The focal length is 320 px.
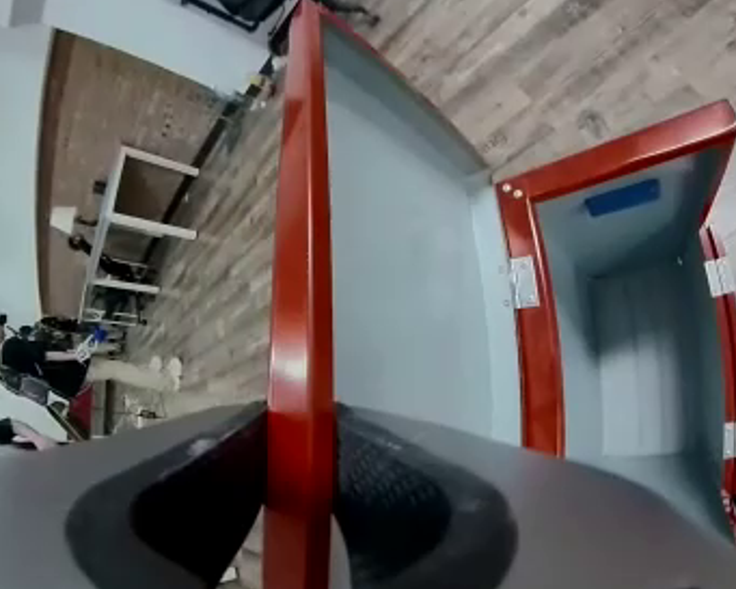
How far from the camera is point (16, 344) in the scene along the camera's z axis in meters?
1.33

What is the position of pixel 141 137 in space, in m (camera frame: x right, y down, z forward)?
(-1.785, -1.245, 2.010)

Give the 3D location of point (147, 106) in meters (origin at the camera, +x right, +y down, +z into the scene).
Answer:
(-1.593, -1.380, 1.807)

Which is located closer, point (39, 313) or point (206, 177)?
point (206, 177)

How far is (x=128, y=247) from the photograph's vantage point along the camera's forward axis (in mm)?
3206

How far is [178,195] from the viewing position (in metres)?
2.72

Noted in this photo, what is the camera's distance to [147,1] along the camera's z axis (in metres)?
1.08

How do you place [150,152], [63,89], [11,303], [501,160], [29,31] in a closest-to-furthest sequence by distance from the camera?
[501,160], [29,31], [63,89], [150,152], [11,303]

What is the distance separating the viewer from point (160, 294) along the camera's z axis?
280.0 centimetres

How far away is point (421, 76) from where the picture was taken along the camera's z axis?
0.97 metres

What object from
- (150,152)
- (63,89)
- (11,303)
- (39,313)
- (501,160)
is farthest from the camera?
(39,313)

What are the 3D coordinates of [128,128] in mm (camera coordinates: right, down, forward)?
(-1837, -1279, 1895)

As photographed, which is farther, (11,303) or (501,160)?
(11,303)

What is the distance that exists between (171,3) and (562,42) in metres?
1.90

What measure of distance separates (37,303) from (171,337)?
350.7 cm

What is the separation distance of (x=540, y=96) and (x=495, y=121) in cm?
13.3

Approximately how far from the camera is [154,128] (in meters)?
1.99

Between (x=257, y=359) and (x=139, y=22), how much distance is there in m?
1.99

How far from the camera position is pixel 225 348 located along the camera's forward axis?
1668 millimetres

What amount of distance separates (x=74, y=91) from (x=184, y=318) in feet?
6.28

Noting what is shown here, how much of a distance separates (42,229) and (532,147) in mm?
4289

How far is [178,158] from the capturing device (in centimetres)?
234.1
